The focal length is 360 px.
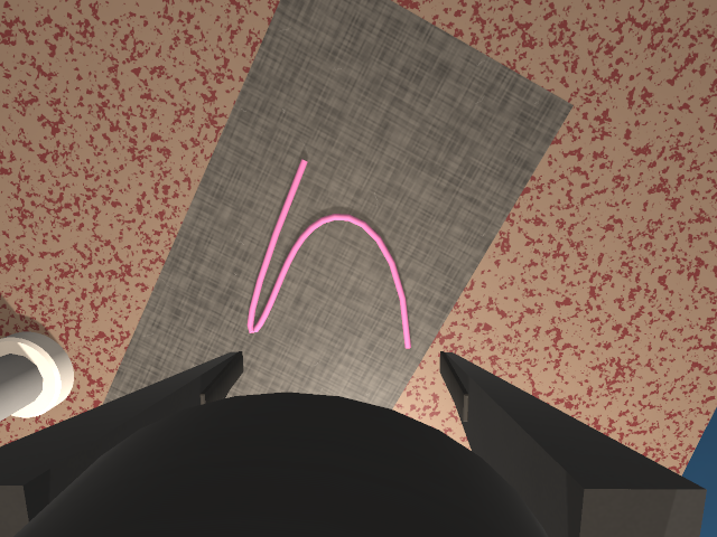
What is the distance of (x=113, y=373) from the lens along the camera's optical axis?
39.7cm

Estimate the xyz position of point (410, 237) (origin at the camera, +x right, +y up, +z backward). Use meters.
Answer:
(0.052, 0.031, -0.364)

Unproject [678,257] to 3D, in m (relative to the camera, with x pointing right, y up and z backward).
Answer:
(0.317, 0.011, -0.361)

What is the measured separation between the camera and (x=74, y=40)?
0.341m

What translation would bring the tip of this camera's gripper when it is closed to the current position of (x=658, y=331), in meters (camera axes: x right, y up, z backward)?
(0.315, -0.025, -0.219)

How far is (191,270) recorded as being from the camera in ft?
1.231

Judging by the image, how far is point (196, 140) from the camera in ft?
1.161

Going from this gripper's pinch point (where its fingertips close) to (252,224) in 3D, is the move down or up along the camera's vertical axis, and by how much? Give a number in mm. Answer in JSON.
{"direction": "up", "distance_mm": 84}

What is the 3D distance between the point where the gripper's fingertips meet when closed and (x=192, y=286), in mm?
278

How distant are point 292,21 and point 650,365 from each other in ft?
1.614

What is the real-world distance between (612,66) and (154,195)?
1.480 ft

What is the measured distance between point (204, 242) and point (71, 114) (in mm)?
173

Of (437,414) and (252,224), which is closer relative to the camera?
(252,224)

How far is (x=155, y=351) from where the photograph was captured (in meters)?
0.391

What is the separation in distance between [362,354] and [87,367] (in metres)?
0.299

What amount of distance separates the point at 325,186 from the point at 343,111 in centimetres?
7.2

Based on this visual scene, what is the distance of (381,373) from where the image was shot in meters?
0.389

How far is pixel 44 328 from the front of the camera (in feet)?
1.280

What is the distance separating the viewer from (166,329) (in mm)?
387

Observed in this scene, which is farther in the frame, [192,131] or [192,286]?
[192,286]

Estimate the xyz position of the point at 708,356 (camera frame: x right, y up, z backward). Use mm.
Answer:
(362, -91, -377)

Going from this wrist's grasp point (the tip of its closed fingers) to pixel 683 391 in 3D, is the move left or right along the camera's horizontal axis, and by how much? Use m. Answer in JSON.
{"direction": "right", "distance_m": 0.350}

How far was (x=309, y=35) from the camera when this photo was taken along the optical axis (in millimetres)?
335

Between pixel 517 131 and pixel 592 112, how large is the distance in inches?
2.77

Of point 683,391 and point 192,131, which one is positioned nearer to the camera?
point 192,131
